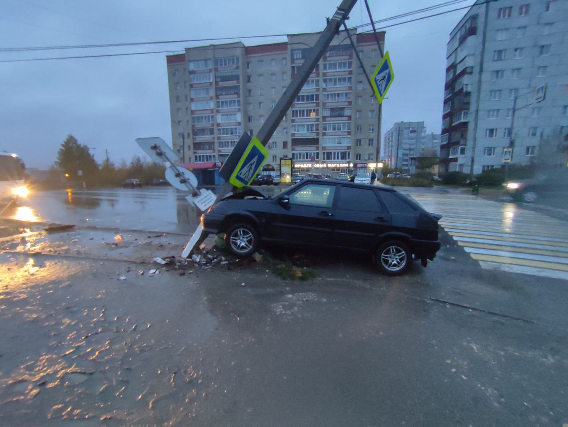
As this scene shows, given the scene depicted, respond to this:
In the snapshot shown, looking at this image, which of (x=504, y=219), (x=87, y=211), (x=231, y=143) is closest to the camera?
(x=504, y=219)

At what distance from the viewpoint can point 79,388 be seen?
250 centimetres

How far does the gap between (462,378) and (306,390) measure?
58.0 inches

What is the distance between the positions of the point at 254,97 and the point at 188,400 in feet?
227

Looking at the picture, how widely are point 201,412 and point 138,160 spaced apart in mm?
59205

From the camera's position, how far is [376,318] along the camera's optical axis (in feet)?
12.4

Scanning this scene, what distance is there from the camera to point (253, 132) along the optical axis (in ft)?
211

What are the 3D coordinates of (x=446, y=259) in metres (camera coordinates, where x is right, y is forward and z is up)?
(3.59, 6.49, -1.02)

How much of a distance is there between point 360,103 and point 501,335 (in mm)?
64357

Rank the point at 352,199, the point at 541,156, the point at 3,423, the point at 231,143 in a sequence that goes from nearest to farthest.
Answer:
the point at 3,423 → the point at 352,199 → the point at 541,156 → the point at 231,143

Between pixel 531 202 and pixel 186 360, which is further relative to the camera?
pixel 531 202

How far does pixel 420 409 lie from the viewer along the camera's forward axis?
2338mm

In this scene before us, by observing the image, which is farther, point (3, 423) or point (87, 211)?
point (87, 211)

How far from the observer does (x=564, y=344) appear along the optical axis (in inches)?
129

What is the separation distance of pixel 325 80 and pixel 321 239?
62.5 m

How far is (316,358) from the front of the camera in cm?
294

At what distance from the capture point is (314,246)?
5.51m

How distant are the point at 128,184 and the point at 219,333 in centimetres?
4661

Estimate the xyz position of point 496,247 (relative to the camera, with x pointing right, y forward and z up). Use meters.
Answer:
(5.42, 7.48, -0.87)

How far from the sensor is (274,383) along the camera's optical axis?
2.58 m

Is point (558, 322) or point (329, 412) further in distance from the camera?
point (558, 322)

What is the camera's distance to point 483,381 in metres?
2.68

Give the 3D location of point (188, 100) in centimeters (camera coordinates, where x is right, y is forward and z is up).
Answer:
(-2191, 6756, 2600)
